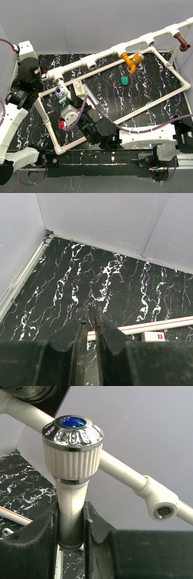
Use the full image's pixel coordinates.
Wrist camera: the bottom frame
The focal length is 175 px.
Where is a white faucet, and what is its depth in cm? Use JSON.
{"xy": [72, 458], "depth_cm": 9.5}
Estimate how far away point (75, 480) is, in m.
0.107
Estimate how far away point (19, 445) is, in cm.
90.1
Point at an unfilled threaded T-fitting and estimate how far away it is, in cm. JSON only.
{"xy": [162, 511], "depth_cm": 24.9}
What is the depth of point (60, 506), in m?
0.125
